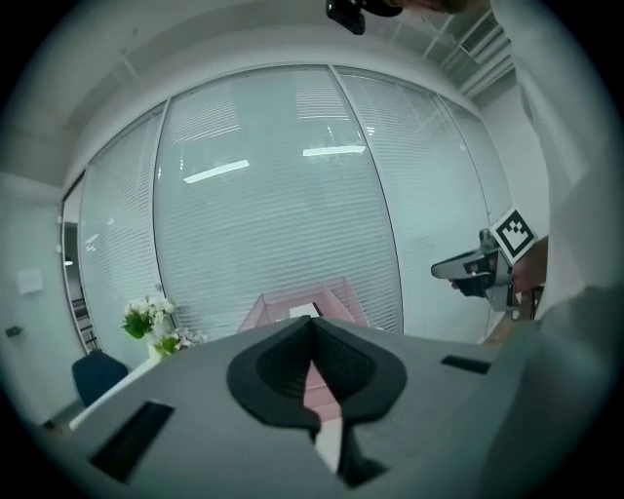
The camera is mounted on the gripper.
- How far from the surface at (289, 194) is the surface at (236, 277)? Tell me briefly.
- I get 15.3 inches.
- the depth at the surface at (408, 173)? Tell me briefly.
- Approximately 24.9 inches.
- So how far away from us is the surface at (291, 212) in this picture? Tell me briefly.
- Estimated at 22.3 inches.
- Is the camera more than 30 inches away from the surface at (227, 210)?
- Nope
- The surface at (355, 264) is less than 38 inches from camera, true?
- Yep
- Depth to the surface at (236, 277), please. Tell me briefly.
- That's 21.0 inches.
